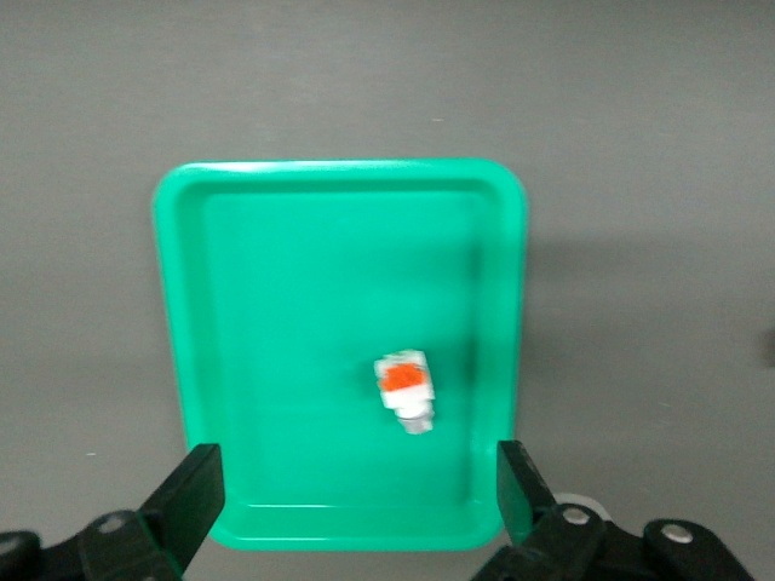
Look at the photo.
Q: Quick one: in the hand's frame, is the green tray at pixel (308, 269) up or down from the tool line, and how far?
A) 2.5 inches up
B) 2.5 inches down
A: A
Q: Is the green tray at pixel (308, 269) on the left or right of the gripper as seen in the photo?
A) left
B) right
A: A
